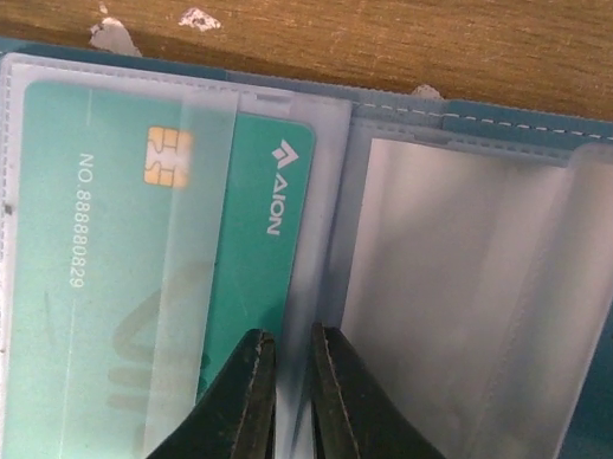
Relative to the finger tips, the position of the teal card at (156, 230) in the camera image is higher.
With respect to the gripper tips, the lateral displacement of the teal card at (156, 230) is 0.026 m left.
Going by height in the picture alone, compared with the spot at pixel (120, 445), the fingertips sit higher.
